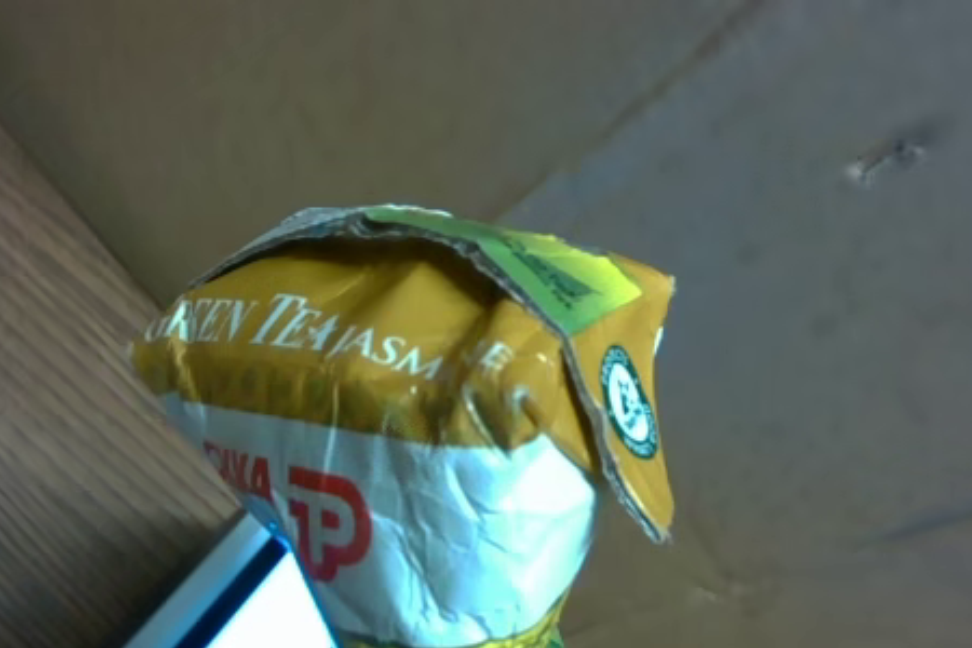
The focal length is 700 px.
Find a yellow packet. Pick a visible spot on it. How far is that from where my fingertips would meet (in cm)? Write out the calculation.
Where the fingertips would meet: at (435, 643), depth ~ 9.5 cm
Yellow packet: at (396, 366), depth ~ 6.4 cm
Ahead = object depth - fingertip depth = 6.4 - 9.5 = -3.1 cm
Right of the fingertips ~ -0.3 cm
Down from the fingertips ~ -3.7 cm
Distance = sqrt(ahead**2 + right**2 + down**2) = sqrt((-3.1)**2 + (-0.3)**2 + (-3.7)**2) = 4.8 cm
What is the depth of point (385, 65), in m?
0.211
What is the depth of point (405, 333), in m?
0.066
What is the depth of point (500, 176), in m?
0.212
